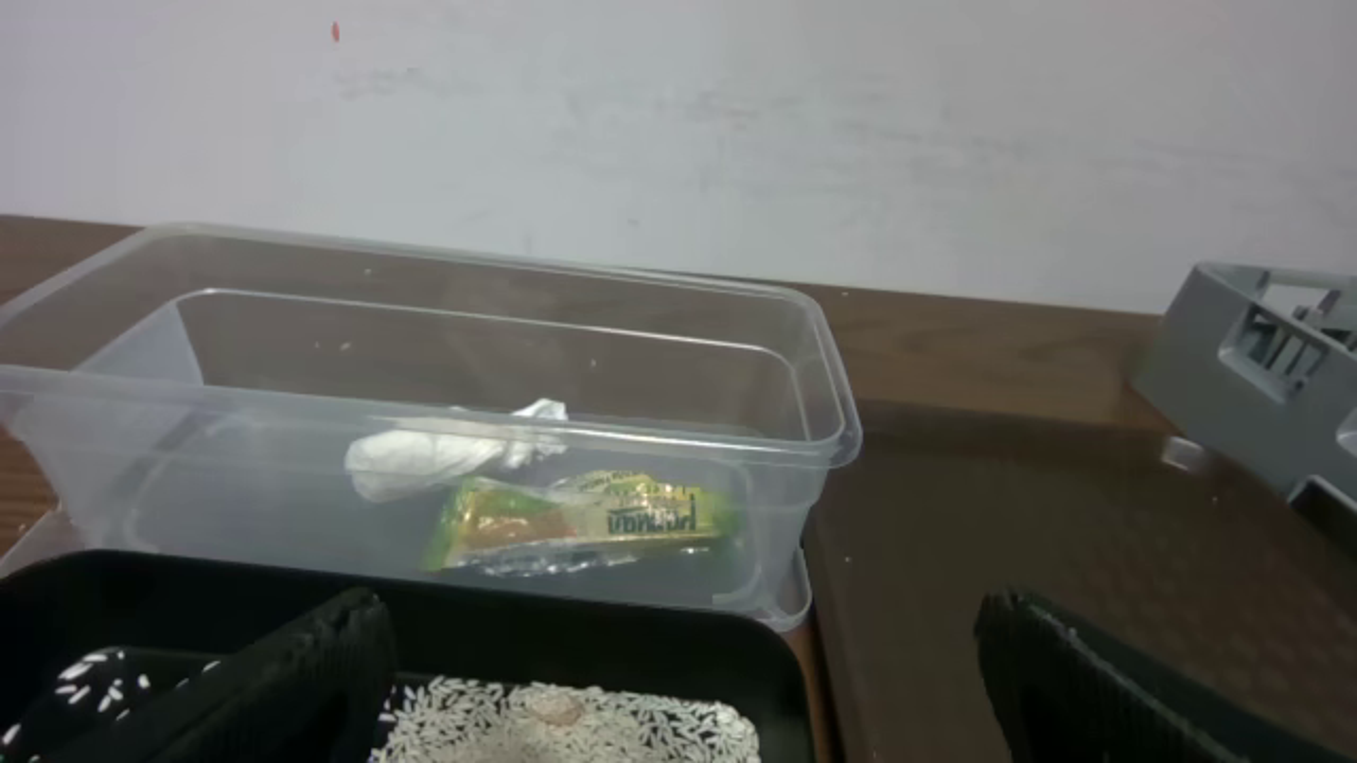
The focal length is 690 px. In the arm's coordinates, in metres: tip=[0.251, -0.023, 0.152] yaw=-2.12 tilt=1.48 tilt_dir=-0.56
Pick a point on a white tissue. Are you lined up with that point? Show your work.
White tissue: at (403, 463)
Going straight down, the gripper lands: below the image
Gap right in the image ~ -0.090 m
Gap up in the image ~ 0.135 m
Image right, in the arm's axes = (cos(yaw), sin(yaw)) = (cos(-2.12), sin(-2.12)) = (-0.522, -0.853)
Image up, in the arm's axes = (-sin(yaw), cos(yaw)) = (0.853, -0.522)
Move = gap right * image right + gap up * image up = -0.090 * (-0.522, -0.853) + 0.135 * (0.853, -0.522) = (0.162, 0.006) m
Target = tip + move = (0.251, -0.023) + (0.162, 0.006) = (0.413, -0.017) m
Distance to move = sqrt(0.162**2 + 0.006**2) = 0.162 m
Lined up (within 0.02 m)? 0.162 >= 0.02, so no
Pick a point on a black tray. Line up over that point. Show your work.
Black tray: at (96, 600)
Going straight down, the gripper lands: below the image
Gap right in the image ~ -0.188 m
Gap up in the image ~ 0.100 m
Image right, in the arm's axes = (cos(yaw), sin(yaw)) = (cos(-2.12), sin(-2.12)) = (-0.522, -0.853)
Image up, in the arm's axes = (-sin(yaw), cos(yaw)) = (0.853, -0.522)
Move = gap right * image right + gap up * image up = -0.188 * (-0.522, -0.853) + 0.100 * (0.853, -0.522) = (0.183, 0.108) m
Target = tip + move = (0.251, -0.023) + (0.183, 0.108) = (0.434, 0.085) m
Distance to move = sqrt(0.183**2 + 0.108**2) = 0.212 m
Lined up before moving (within 0.02 m)? 0.212 >= 0.02, so no
